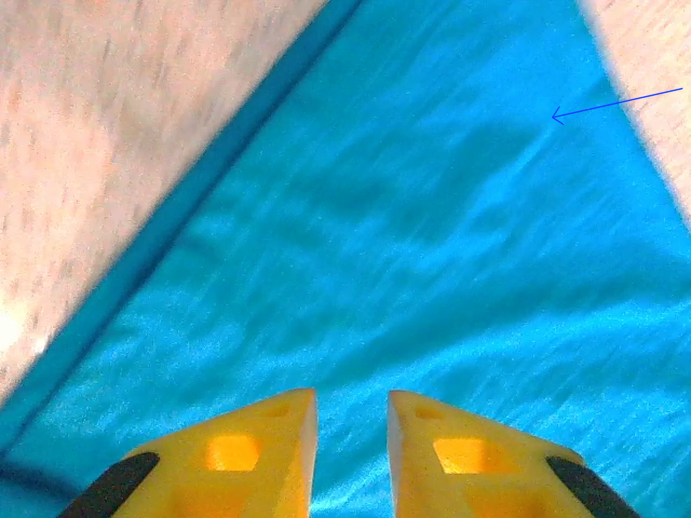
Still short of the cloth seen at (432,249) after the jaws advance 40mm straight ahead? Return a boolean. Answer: true
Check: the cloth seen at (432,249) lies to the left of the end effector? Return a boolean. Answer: false
